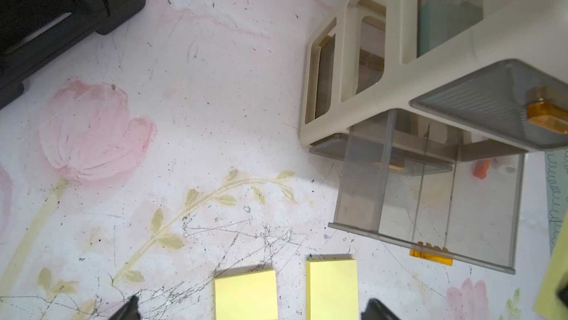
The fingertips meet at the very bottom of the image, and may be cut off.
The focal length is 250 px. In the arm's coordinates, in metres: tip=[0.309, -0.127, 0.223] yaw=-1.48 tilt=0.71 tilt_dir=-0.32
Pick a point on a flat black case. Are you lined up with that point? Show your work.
Flat black case: pixel (2, 30)
Going straight down, the gripper lands at: (194, 251)
Error right in the picture ≈ -0.186 m
Error up in the picture ≈ 0.196 m
Picture right, in the arm's axes = (cos(yaw), sin(yaw)) = (cos(-1.48), sin(-1.48)) = (0.091, -0.996)
Picture up, in the arm's axes = (-sin(yaw), cos(yaw)) = (0.996, 0.091)
Move = error right × picture right + error up × picture up = -0.186 × (0.091, -0.996) + 0.196 × (0.996, 0.091) = (0.178, 0.203) m
New position = tip + move = (0.309, -0.127) + (0.178, 0.203) = (0.487, 0.076) m
Length of the move = √(0.178² + 0.203²) = 0.270 m
Lined up (within 0.02 m)? 0.270 ≥ 0.02, so no
